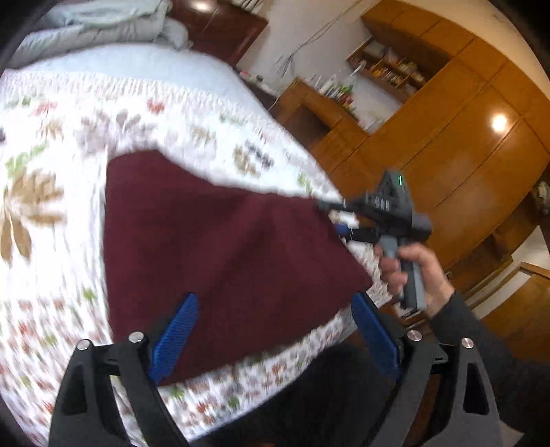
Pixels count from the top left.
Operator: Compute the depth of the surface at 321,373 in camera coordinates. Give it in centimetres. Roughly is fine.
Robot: about 24 cm
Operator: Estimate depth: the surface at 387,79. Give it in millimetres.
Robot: about 1536 mm
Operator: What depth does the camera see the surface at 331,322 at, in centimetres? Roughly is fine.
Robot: about 30 cm
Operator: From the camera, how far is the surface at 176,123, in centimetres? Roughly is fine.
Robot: about 35 cm
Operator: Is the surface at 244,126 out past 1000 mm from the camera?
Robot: no
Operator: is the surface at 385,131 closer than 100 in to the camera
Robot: yes
